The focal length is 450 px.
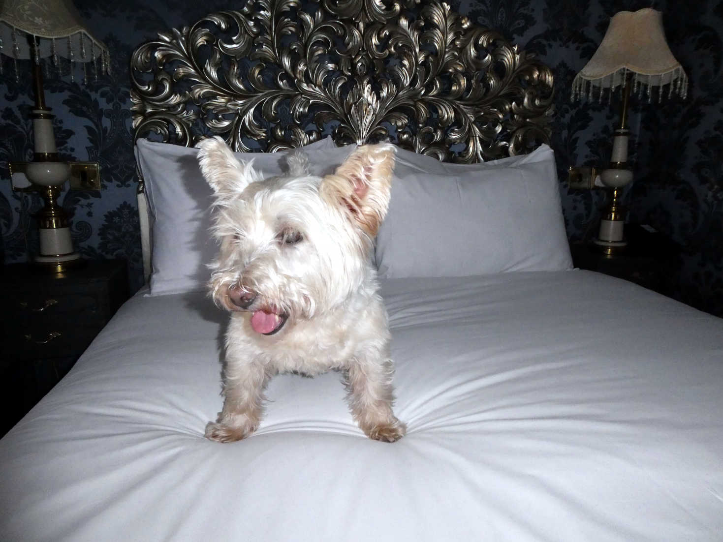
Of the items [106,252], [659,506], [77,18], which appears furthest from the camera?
[106,252]

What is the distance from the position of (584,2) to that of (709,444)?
3220mm

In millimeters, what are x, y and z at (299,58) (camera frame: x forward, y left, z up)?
(2662, 368, 1262)

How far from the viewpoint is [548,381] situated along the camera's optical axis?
124 centimetres

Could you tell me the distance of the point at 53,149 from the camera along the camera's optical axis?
2.41 m

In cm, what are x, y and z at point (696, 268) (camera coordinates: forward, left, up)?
(308, -229, 2)

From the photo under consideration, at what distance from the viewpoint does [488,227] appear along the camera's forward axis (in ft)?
7.37

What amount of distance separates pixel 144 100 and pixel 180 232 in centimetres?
100

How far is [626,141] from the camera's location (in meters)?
3.05

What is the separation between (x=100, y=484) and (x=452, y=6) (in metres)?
3.15

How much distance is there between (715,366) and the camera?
127 cm

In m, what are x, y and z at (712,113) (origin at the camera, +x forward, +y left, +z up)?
(2.88, -2.25, 1.01)

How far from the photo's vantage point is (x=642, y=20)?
2729 mm

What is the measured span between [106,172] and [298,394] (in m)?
2.20

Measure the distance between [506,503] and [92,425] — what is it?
3.06ft

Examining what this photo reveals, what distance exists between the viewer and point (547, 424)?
1.04m

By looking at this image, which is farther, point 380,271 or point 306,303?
point 380,271

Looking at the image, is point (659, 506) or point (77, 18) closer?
point (659, 506)

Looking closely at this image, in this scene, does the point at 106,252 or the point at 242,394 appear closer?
the point at 242,394

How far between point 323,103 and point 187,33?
834mm

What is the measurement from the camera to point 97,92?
8.64 feet

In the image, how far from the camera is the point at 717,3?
2766 millimetres

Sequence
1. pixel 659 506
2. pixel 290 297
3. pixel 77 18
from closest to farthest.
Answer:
pixel 659 506
pixel 290 297
pixel 77 18
